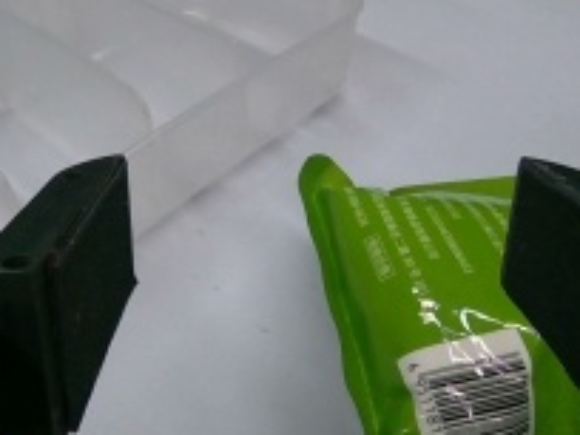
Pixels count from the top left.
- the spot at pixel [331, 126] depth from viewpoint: 30.3 centimeters
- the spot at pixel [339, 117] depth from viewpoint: 30.8 centimeters
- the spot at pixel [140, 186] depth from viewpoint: 22.4 centimeters
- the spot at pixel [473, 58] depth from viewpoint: 34.8 centimeters
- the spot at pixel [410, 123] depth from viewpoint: 30.6 centimeters
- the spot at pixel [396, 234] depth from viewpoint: 18.2 centimeters
